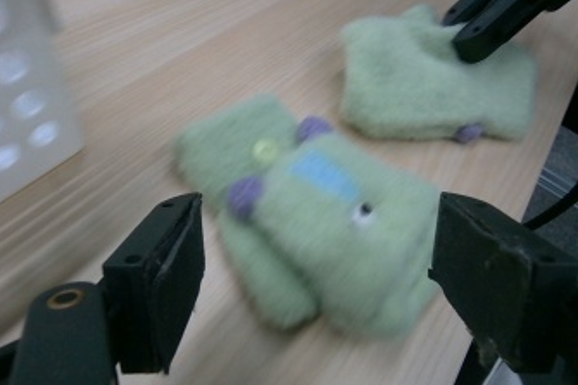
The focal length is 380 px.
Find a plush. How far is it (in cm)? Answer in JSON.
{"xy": [326, 214], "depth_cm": 13.0}
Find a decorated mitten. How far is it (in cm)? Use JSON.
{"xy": [420, 95], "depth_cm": 18.8}
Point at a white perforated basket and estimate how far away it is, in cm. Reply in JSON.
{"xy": [0, 126], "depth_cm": 11.5}
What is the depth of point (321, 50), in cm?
22.8
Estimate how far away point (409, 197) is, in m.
0.15
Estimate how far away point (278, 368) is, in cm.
12.6
